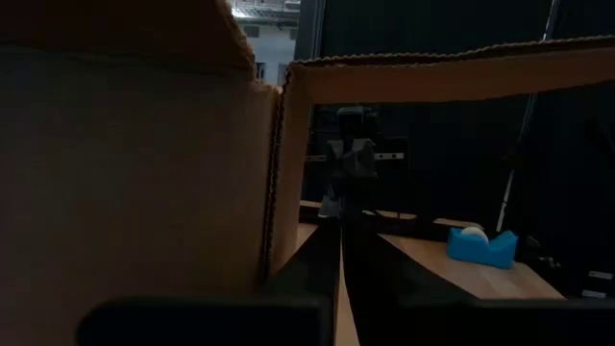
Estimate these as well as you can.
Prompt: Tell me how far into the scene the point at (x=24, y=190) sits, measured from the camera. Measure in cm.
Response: Roughly 6.7 centimetres

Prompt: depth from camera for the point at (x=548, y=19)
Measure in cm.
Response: Roughly 93.2 centimetres

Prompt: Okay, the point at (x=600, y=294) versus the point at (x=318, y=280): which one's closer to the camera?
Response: The point at (x=318, y=280)

